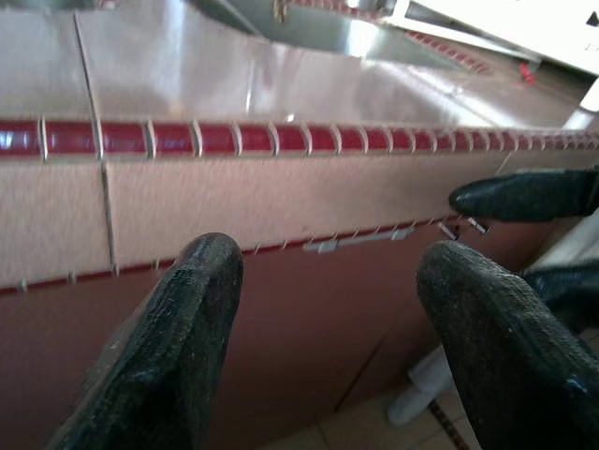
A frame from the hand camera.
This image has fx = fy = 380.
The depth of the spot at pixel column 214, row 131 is 18.1 cm.
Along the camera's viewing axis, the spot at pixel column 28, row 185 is 15.0 cm out.
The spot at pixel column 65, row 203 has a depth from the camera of 16.2 cm.
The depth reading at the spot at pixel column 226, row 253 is 9.0 cm.
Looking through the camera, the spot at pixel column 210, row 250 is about 8.8 cm away.
